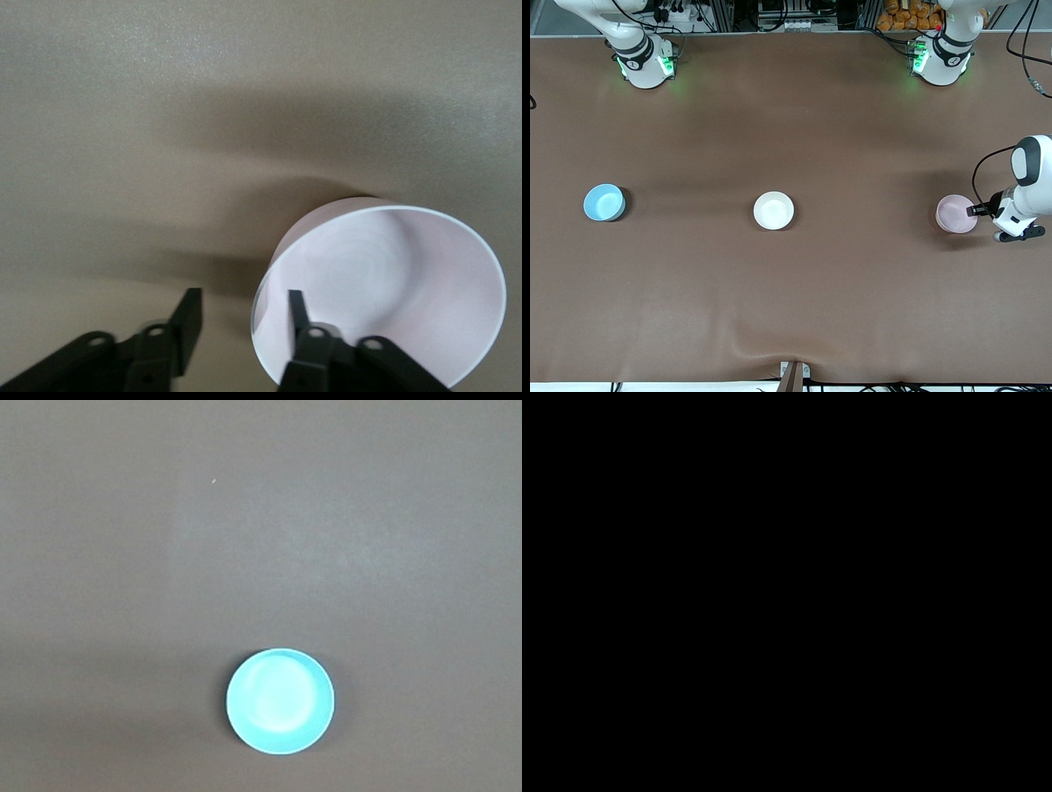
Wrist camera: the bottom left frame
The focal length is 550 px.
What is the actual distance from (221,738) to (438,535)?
345 millimetres

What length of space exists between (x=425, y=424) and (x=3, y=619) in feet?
1.759

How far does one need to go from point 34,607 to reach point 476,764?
0.557 metres

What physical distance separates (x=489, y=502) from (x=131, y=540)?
41.3cm

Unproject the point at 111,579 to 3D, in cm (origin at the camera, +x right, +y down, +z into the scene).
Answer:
(-17.4, -1.9, 62.8)

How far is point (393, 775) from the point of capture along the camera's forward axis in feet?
2.110

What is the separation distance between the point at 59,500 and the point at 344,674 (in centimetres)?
38.7

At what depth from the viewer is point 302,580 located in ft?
2.090

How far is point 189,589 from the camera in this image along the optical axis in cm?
63.1

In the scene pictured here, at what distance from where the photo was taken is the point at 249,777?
63.6 cm

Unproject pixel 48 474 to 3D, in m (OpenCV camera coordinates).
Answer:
(-0.244, -0.140, 0.623)

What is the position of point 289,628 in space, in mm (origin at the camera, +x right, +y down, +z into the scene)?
(33, 38, 637)

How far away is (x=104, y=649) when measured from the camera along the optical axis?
24.72 inches

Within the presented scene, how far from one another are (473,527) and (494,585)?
0.073m

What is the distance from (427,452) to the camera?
2.103 feet

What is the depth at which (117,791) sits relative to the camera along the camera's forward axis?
2.065ft

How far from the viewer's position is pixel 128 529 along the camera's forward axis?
62.8cm

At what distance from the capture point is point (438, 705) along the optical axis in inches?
25.38
